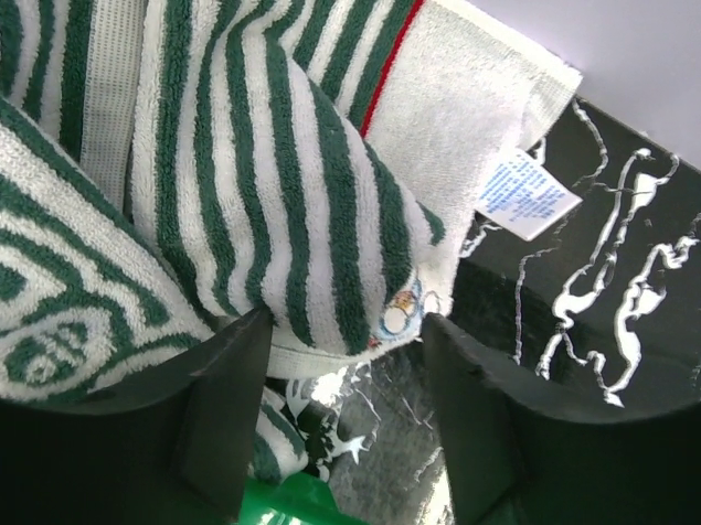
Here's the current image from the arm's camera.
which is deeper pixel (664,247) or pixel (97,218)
Pixel (664,247).
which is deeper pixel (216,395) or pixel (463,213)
Pixel (463,213).
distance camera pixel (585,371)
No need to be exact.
About 0.23 metres.
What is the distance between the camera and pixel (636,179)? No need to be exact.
About 0.23 metres.
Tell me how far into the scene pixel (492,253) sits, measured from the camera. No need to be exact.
About 0.22 metres.
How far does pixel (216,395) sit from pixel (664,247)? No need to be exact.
About 0.25 metres.
